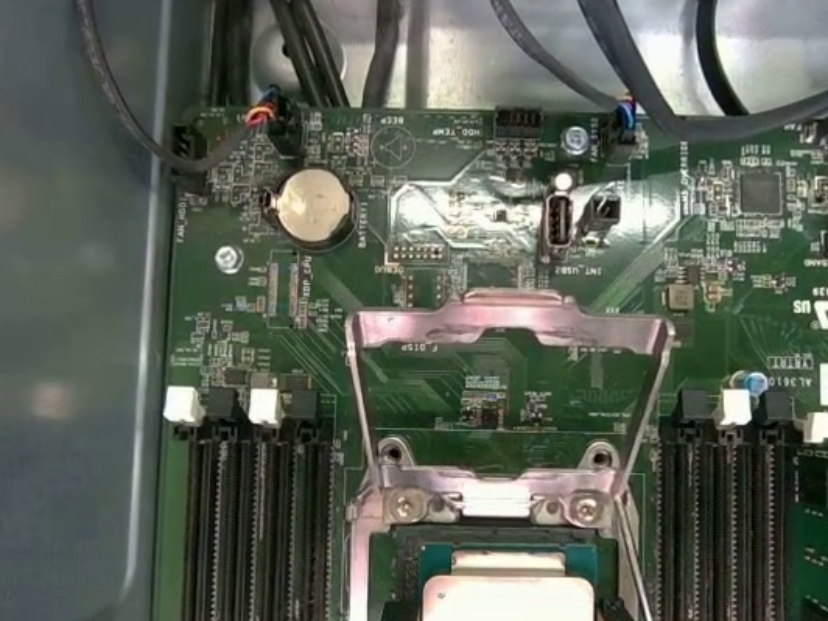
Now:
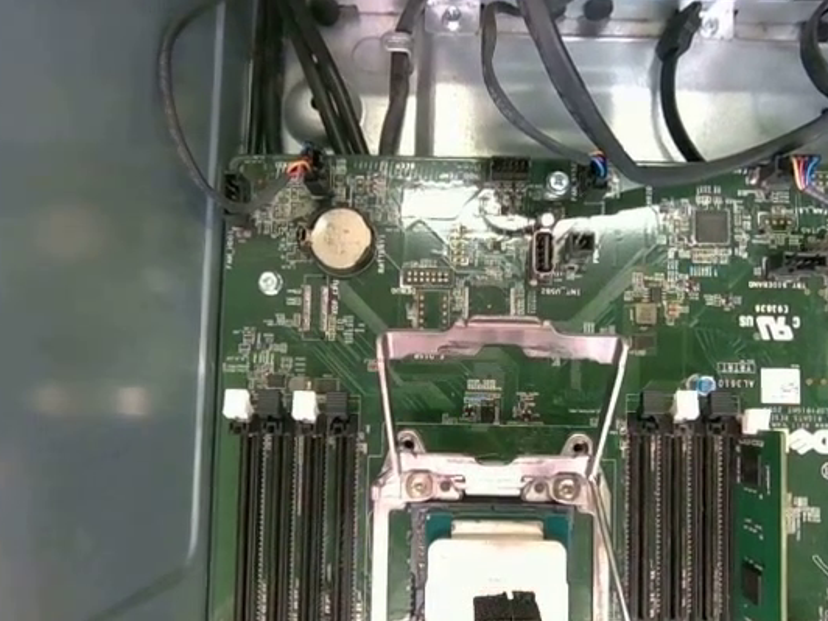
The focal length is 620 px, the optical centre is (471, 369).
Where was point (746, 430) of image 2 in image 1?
[809, 438]
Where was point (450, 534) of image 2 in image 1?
[450, 568]
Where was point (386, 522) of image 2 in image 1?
[367, 548]
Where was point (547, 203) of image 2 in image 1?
[561, 164]
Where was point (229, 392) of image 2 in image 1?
[172, 391]
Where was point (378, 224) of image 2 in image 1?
[360, 190]
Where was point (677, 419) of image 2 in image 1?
[724, 424]
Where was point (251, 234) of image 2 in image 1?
[207, 201]
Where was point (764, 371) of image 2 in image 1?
[825, 367]
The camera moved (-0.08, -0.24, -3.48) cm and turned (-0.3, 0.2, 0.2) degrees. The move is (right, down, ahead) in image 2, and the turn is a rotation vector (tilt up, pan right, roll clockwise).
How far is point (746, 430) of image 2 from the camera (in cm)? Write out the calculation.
In image 1: (809, 438)
Lens distortion: small
With the camera's turn undone = (809, 438) rotated by (0.3, -0.2, -0.2) degrees = (806, 433)
Parallax in x = 806 − 746 = 60 px
Pixels from centre = 806 − 471 = 335 px
Depth = (focal length × move right − pixels from centre × move ahead) / parallax = (620 × (-0.08) − 335 × (-3.48)) / 60 = (-49.6 − (-1165.8)) / 60 = 1116.2 / 60 = 18.6 cm
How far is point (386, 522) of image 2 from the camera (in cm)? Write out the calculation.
In image 1: (367, 548)
Lens distortion: small
With the camera's turn undone = (367, 548) rotated by (0.3, -0.2, -0.2) degrees = (366, 545)
Parallax in y = 545 − 522 = 23 px
Pixels from centre = 545 − 369 = 176 px
Depth = (focal length × move down − pixels from centre × move ahead) / parallax = (620 × (-0.24) − 176 × (-3.48)) / 23 = (-148.8 − (-612.48)) / 23 = 463.68 / 23 = 20.2 cm
